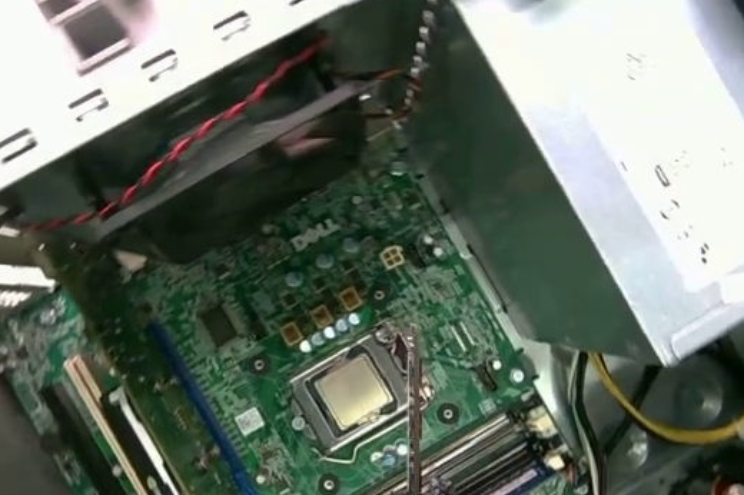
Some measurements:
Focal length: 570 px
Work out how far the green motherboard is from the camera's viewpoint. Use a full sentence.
The distance from the camera to the green motherboard is 307 millimeters.

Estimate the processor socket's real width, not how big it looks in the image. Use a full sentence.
The width across the processor socket works out to 55 millimeters.

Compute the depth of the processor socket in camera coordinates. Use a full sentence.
The depth of the processor socket is 304 millimeters.

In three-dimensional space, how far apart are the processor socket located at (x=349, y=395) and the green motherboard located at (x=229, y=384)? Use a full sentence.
The 3D distance between the processor socket located at (x=349, y=395) and the green motherboard located at (x=229, y=384) comes to 66 millimeters.

